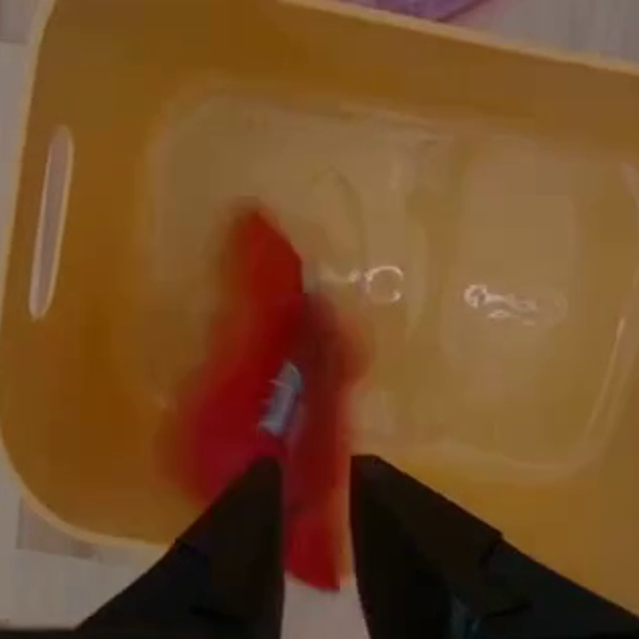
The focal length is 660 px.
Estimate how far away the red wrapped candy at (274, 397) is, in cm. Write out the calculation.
Actual size ≈ 5.5 cm
Edges: (187, 392), (348, 402)
Size in the image = sqrt((348 - 187)^2 + (402 - 392)^2) = 161 px
Depth = focal length * actual size / size in the image = 660 * 5.5 / 161 = 22.5 cm
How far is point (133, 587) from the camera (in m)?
0.065
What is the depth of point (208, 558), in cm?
7.0
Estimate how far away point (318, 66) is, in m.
0.193
